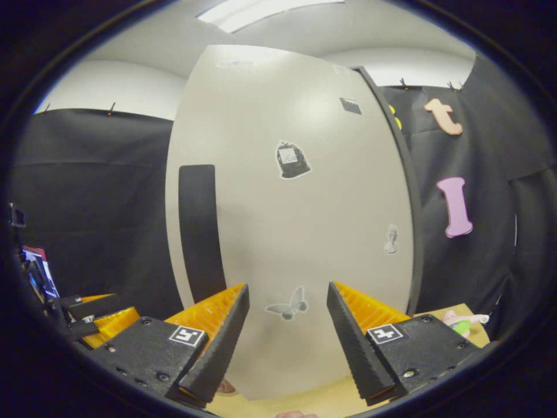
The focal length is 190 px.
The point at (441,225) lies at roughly 25 inches from the camera.
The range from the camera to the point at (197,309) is 4 inches.
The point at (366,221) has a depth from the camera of 8 inches.
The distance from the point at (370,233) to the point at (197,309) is 8 inches.
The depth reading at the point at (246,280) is 7 inches.
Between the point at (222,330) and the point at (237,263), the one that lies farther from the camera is the point at (237,263).
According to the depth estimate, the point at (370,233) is 8 inches from the camera.
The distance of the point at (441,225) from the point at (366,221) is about 30 inches.
